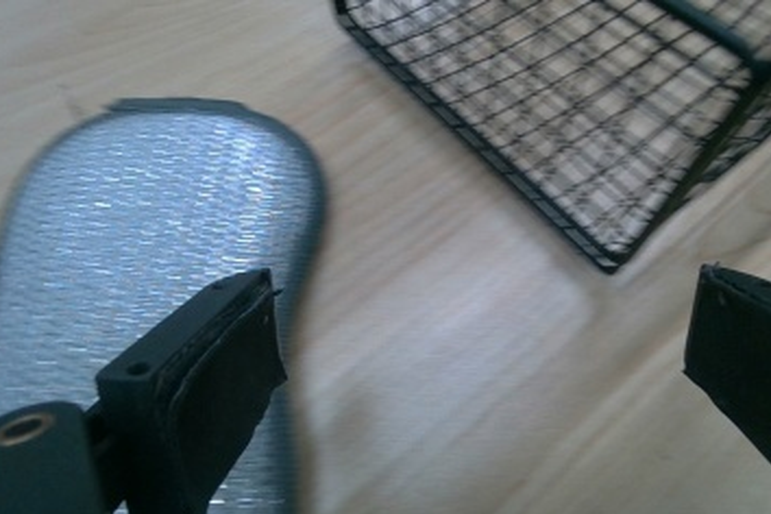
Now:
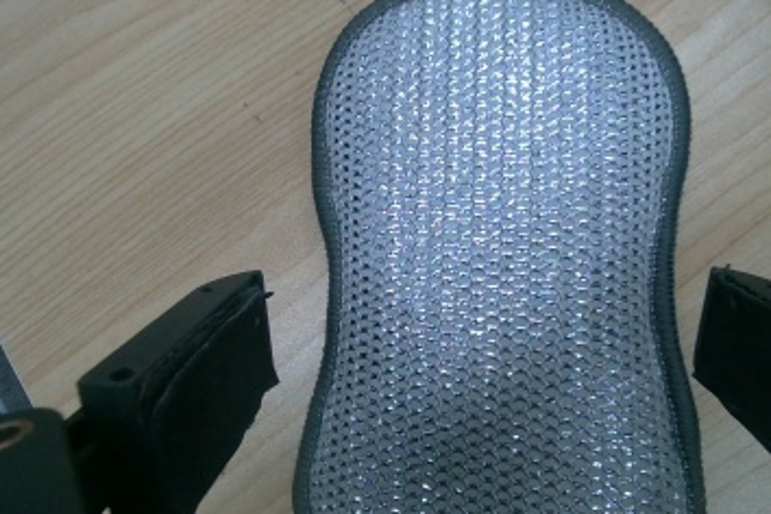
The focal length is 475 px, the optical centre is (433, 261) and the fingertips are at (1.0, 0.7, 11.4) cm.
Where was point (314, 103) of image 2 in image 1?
[8, 192]
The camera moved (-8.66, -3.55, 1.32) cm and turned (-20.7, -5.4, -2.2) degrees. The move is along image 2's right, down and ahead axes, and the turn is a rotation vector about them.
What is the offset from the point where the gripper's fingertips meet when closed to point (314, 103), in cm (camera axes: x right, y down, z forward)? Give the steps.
Same point in image 1: (8, 192)
Lens distortion: small
With the camera's turn undone = (8, 192) rotated by (20.7, 5.4, 2.2) degrees = (41, -5)
Shift in x = 41 - 314 = -273 px
Pixels from centre = 41 - 433 = -392 px
Depth = (focal length * move right - pixels from centre * move ahead) / shift = (475 * (-8.66) - (-392) * 1.32) / (-273) = (-4113.5 - (-517.44)) / (-273) = -3596.06 / (-273) = 13.2 cm
Right of the camera = (x - centre x) * depth / focal length = (314 - 433) * 13.2 / 475 = -3.3 cm
Down from the camera = (y - centre y) * depth / focal length = (103 - 261) * 13.2 / 475 = -4.4 cm
From the fingertips = (right, down, depth) - fingertips = (-3.3, -4.4, 13.2) - (1.0, 0.7, 11.4) = (-4.3, -5.1, 1.8) cm
Between the fingers? no
